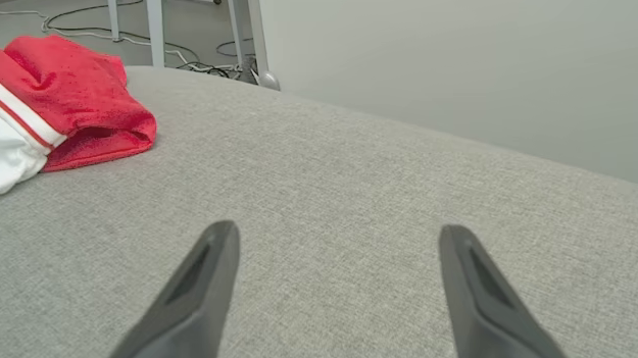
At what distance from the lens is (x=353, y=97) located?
0.736 metres

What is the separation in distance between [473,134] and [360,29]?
0.672 feet

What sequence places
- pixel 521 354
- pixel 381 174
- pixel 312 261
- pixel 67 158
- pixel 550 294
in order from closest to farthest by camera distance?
pixel 521 354 < pixel 550 294 < pixel 312 261 < pixel 381 174 < pixel 67 158

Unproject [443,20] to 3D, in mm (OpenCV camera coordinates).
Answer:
(145, -184, 583)

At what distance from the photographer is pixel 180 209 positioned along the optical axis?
0.295 m

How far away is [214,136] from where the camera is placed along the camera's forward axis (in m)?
0.378

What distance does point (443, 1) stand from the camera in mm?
573

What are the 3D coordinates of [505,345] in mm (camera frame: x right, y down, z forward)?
(29, 25, 75)

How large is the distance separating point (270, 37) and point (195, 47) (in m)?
1.141

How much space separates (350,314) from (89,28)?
2.385 metres

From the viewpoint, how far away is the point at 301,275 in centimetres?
23.8

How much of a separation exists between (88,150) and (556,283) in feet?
1.004

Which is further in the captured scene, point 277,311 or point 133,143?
point 133,143

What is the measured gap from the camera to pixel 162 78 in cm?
53.1

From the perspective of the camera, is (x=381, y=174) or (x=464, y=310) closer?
(x=464, y=310)

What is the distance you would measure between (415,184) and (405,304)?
104mm

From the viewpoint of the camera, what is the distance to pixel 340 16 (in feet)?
2.248

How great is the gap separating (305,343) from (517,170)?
0.624 feet

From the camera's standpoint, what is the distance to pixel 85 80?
346 millimetres

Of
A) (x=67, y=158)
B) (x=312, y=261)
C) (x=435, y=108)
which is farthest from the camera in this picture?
(x=435, y=108)

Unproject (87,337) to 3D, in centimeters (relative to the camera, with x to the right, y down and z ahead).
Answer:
(-10.2, 7.0, 21.7)

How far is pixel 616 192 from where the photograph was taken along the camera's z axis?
0.296 meters
